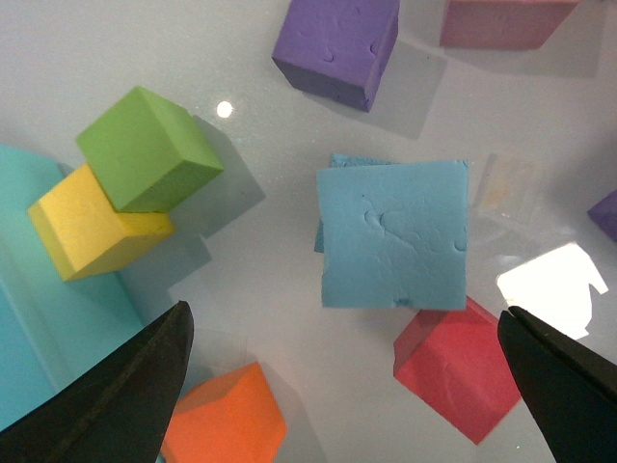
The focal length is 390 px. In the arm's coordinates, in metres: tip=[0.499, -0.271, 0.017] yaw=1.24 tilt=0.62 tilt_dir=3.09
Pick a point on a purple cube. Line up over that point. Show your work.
Purple cube: at (335, 43)
Where the gripper would land: (356, 297)
Error right in the image ≈ -0.016 m
Error up in the image ≈ 0.139 m
Image right, in the arm's axes = (cos(yaw), sin(yaw)) = (cos(1.24), sin(1.24)) = (0.325, 0.946)
Image up, in the arm's axes = (-sin(yaw), cos(yaw)) = (-0.946, 0.325)
Move = error right × image right + error up × image up = -0.016 × (0.325, 0.946) + 0.139 × (-0.946, 0.325) = (-0.137, 0.030) m
Target = tip + move = (0.499, -0.271) + (-0.137, 0.030) = (0.362, -0.241) m
Length of the move = √((-0.137)² + 0.030²) = 0.140 m
Lined up to begin with (within 0.02 m)? 0.140 ≥ 0.02, so no
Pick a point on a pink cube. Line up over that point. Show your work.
Pink cube: at (506, 24)
Where the gripper would land: (356, 297)
Error right in the image ≈ 0.085 m
Error up in the image ≈ 0.160 m
Image right, in the arm's axes = (cos(yaw), sin(yaw)) = (cos(1.24), sin(1.24)) = (0.325, 0.946)
Image up, in the arm's axes = (-sin(yaw), cos(yaw)) = (-0.946, 0.325)
Move = error right × image right + error up × image up = 0.085 × (0.325, 0.946) + 0.160 × (-0.946, 0.325) = (-0.124, 0.132) m
Target = tip + move = (0.499, -0.271) + (-0.124, 0.132) = (0.375, -0.139) m
Length of the move = √((-0.124)² + 0.132²) = 0.181 m
Lined up to begin with (within 0.02 m)? 0.181 ≥ 0.02, so no
